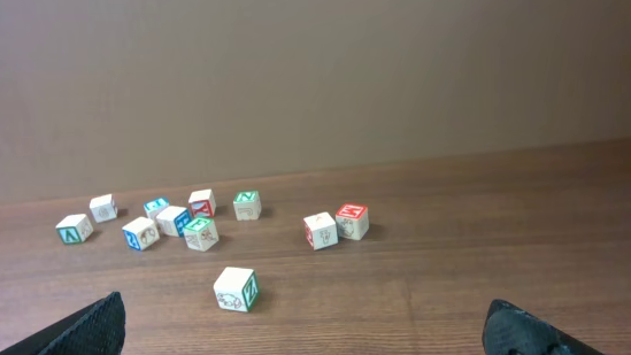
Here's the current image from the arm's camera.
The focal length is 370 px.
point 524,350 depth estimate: 7.9 cm
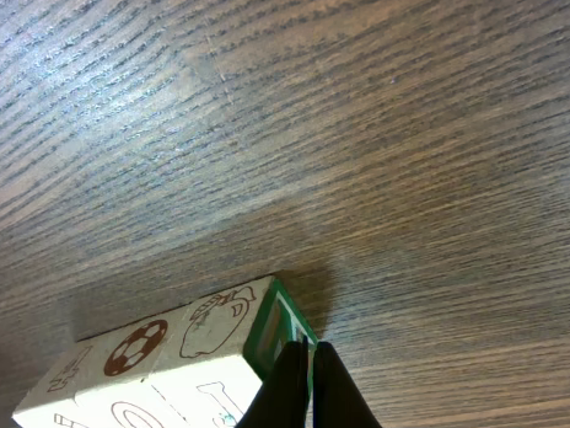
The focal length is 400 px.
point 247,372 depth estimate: 8.8 cm
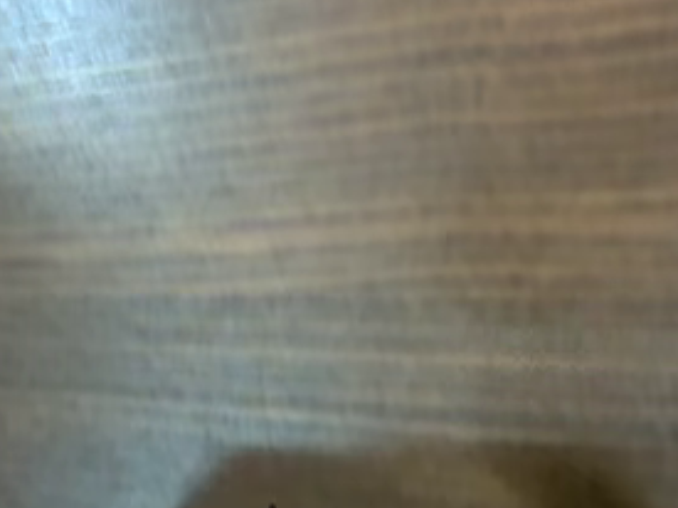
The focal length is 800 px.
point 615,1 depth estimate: 10.0 cm
